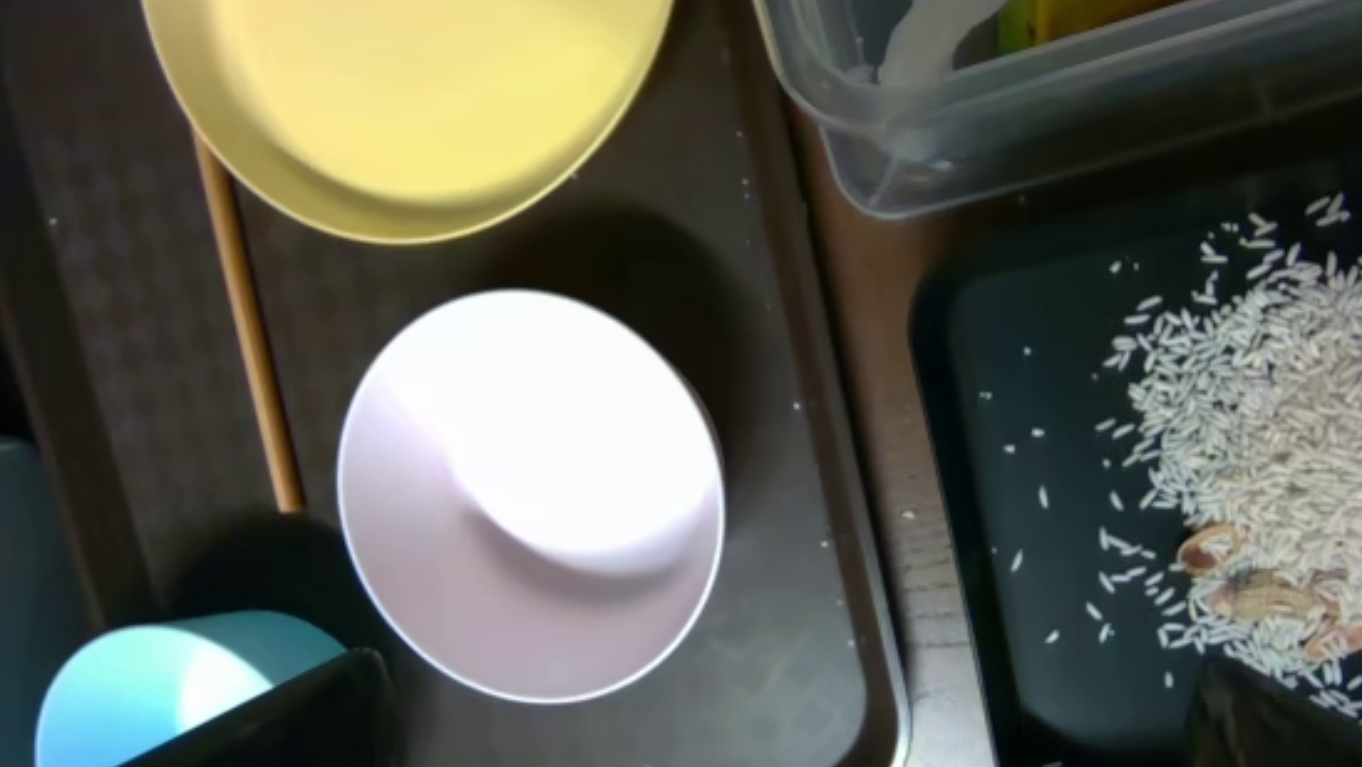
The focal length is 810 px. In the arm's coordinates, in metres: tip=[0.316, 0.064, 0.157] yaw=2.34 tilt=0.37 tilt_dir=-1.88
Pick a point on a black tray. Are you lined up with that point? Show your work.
Black tray: pixel (1025, 294)
Spot straight below the gripper: (876, 491)
Offset right in the image ~ 0.043 m
Offset up in the image ~ 0.062 m
Image right, in the arm's axes = (cos(yaw), sin(yaw)) = (cos(2.34), sin(2.34)) = (-0.696, 0.718)
Image up, in the arm's axes = (-sin(yaw), cos(yaw)) = (-0.718, -0.696)
Move = offset right * image right + offset up * image up = 0.043 * (-0.696, 0.718) + 0.062 * (-0.718, -0.696) = (-0.074, -0.012) m
Target = tip + move = (0.316, 0.064) + (-0.074, -0.012) = (0.242, 0.052) m
Length of the move = sqrt((-0.074)**2 + (-0.012)**2) = 0.075 m
Lined up (within 0.02 m)? 0.075 >= 0.02, so no
